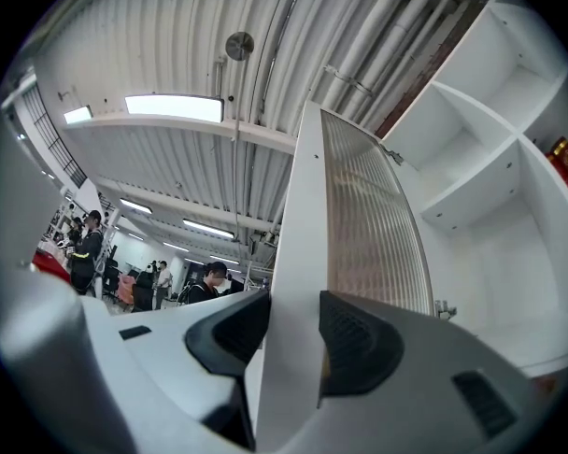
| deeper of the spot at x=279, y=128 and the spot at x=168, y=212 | the spot at x=168, y=212 |
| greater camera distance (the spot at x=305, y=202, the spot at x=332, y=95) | the spot at x=332, y=95 |
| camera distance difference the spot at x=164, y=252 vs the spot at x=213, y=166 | 192 centimetres |
